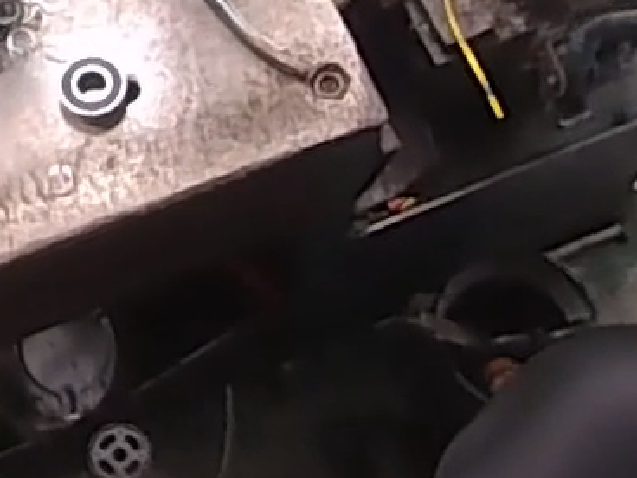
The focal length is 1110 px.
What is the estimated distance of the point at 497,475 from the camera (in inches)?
20.07

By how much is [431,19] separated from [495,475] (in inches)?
11.78

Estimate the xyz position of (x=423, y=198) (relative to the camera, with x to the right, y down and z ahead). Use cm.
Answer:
(6.8, -2.7, 75.2)

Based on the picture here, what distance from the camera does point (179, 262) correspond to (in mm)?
923

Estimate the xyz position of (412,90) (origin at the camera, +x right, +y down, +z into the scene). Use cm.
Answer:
(5.9, -9.6, 73.2)

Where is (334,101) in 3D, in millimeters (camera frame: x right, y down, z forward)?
(7, -70, 568)

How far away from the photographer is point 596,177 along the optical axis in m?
0.959

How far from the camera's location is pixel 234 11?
576 millimetres

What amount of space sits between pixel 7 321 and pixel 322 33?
0.441m

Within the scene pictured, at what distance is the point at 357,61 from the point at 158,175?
0.119 meters

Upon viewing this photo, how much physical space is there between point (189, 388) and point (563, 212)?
347mm

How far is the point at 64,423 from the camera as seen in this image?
0.872 meters

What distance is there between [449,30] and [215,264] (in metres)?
0.332

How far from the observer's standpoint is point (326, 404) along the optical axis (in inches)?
37.76

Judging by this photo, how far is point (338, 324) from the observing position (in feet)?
3.143

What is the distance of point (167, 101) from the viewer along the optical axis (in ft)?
1.826

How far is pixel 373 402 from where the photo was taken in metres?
0.964

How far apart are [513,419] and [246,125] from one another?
0.620 feet
